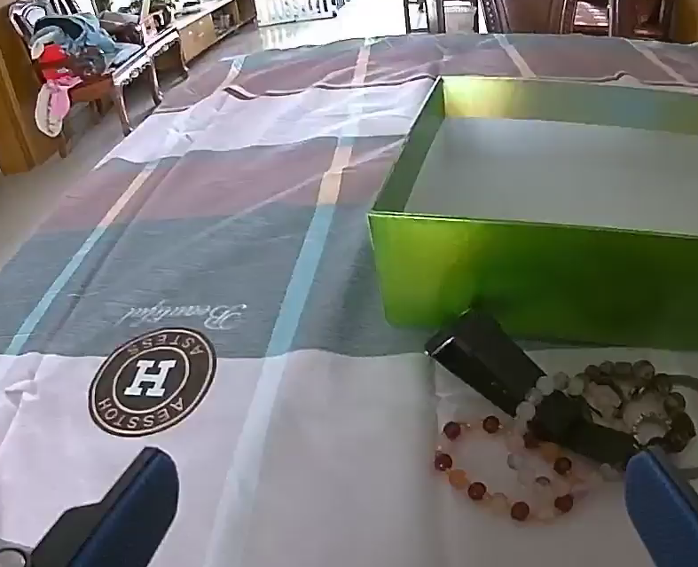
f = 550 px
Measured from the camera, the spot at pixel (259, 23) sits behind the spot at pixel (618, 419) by 170.8 in.
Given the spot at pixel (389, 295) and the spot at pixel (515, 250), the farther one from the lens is the spot at pixel (389, 295).
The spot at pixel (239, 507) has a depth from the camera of 8.9 in.
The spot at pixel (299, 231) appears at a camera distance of 15.3 in.
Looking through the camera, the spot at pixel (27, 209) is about 95.3 in away.
